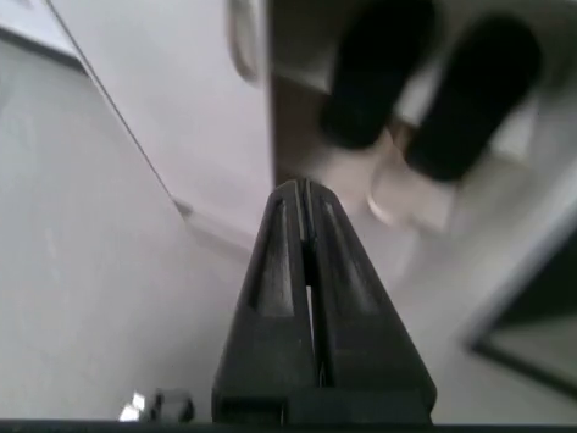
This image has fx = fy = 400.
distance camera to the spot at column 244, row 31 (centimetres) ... 38
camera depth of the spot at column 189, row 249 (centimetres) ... 112
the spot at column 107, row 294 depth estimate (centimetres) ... 109
